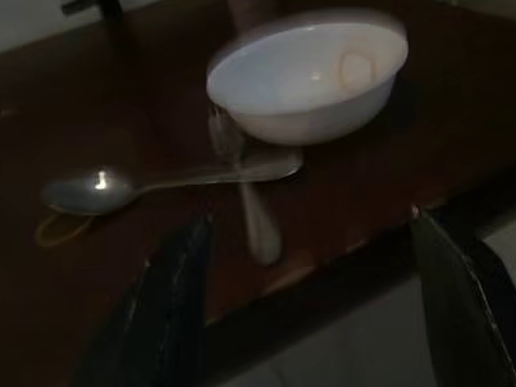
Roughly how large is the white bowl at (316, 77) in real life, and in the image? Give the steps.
Actual size ≈ 13.0 cm
Edges: (215, 103), (406, 55)
Size in pixels = √((406 − 215)² + (103 − 55)²) = 197 px
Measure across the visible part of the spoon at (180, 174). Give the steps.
Actual size ≈ 17.9 cm
Edges: (45, 202), (297, 151)
Size in pixels = √((297 − 45)² + (202 − 151)²) = 257 px
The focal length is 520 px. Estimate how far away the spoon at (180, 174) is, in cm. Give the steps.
Distance from the camera = focal length × actual size / size in pixels = 520 × 17.9 / 257 = 36.2 cm
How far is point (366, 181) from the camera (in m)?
0.318
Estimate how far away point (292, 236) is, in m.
0.292
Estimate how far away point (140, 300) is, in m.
0.078
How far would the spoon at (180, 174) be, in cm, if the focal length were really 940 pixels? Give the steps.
Distance from the camera = focal length × actual size / size in pixels = 940 × 17.9 / 257 = 65.5 cm
